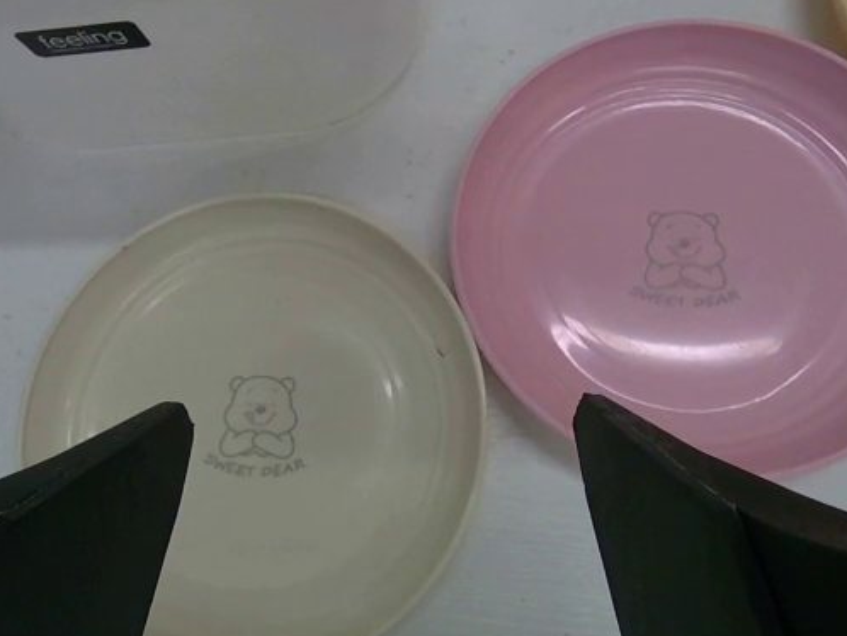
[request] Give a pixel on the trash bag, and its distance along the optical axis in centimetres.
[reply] I can't tell, because I don't see any trash bag.
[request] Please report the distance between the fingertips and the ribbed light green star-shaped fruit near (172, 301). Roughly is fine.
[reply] There isn't a ribbed light green star-shaped fruit in this view.
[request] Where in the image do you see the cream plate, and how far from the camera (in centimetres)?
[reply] (266, 424), 30 cm
